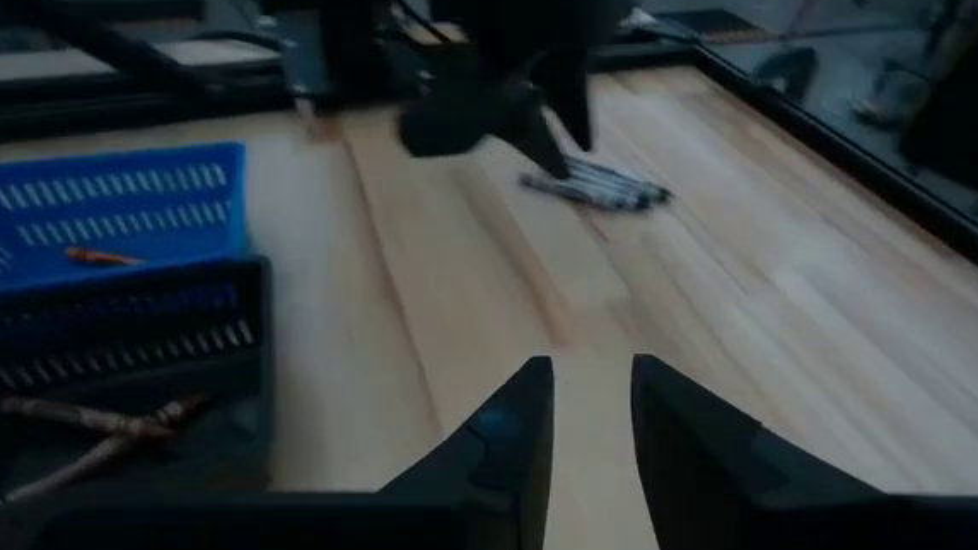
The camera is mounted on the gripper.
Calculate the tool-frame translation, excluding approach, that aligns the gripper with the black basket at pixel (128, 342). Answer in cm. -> 20.9 cm to the left, then 6.4 cm down
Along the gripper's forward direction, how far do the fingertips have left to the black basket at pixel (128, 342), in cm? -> 14.3 cm
